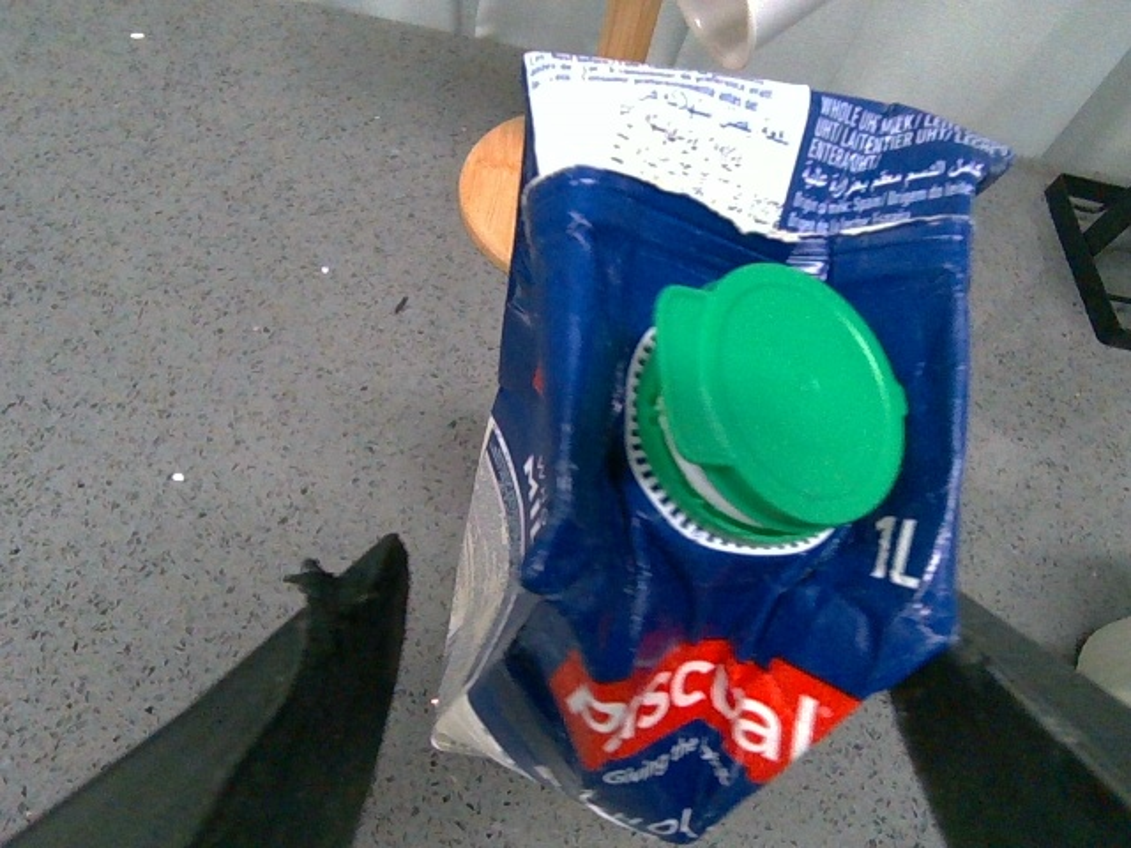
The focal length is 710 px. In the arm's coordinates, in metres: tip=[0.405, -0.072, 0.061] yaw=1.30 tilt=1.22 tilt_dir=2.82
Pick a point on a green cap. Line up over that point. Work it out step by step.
Green cap: pixel (771, 410)
Where the gripper would land: (636, 563)
Error right in the image ≈ 0.005 m
Error up in the image ≈ -0.004 m
Image right, in the arm's axes = (cos(yaw), sin(yaw)) = (cos(1.30), sin(1.30)) = (0.267, 0.964)
Image up, in the arm's axes = (-sin(yaw), cos(yaw)) = (-0.964, 0.267)
Move = error right × image right + error up × image up = 0.005 × (0.267, 0.964) + (-0.004) × (-0.964, 0.267) = (0.005, 0.004) m
Goal = tip + move = (0.405, -0.072) + (0.005, 0.004) = (0.410, -0.068) m
Distance to move = √(0.005² + 0.004²) = 0.006 m
Lined up already (within 0.02 m)? 0.006 < 0.02, so yes
